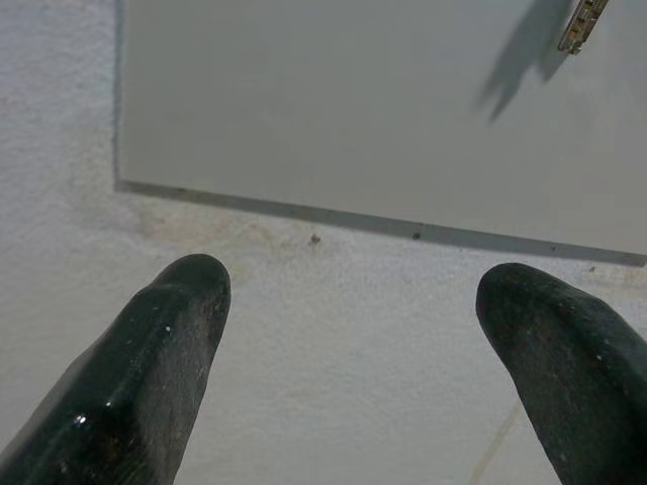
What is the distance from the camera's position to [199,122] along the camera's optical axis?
0.154m

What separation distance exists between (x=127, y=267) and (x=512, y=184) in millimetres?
177

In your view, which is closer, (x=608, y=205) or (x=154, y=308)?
(x=154, y=308)

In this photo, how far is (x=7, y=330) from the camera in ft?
0.626

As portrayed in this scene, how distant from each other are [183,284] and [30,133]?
0.119 meters

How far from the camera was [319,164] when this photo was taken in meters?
0.169

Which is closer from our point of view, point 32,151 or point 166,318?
point 166,318

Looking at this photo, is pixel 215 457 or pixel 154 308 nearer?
pixel 154 308

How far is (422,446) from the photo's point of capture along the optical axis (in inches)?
11.26

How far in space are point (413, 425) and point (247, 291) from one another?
157mm

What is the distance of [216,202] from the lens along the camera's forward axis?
0.567 ft

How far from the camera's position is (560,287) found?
80 millimetres

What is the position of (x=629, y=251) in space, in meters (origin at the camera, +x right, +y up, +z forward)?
(0.162, -0.005, 0.220)

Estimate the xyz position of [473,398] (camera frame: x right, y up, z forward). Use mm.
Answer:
(95, -103, 268)

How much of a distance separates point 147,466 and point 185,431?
0.051 feet

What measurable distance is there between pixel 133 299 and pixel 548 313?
2.97 inches

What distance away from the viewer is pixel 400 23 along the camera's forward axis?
14.6 centimetres

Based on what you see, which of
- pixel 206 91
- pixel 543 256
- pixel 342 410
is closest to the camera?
pixel 206 91

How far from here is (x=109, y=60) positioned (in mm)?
142

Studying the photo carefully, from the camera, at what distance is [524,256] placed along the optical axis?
214 mm

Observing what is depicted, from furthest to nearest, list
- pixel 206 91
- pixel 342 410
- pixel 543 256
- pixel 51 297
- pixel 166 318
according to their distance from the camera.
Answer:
pixel 342 410, pixel 543 256, pixel 51 297, pixel 206 91, pixel 166 318

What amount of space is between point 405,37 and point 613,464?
0.139 metres

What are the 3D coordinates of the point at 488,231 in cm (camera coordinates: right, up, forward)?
(7.8, 0.4, 20.0)
